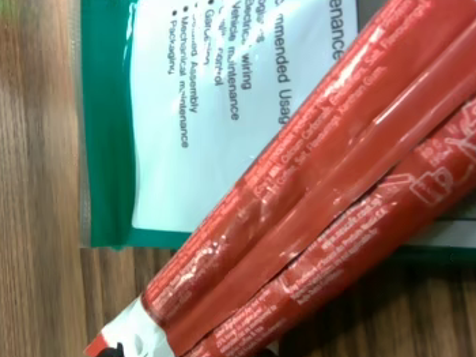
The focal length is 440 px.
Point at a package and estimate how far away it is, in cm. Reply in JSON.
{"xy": [441, 40], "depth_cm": 6.2}
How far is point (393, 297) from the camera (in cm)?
8.6
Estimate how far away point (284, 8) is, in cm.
8.8
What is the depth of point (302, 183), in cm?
7.6
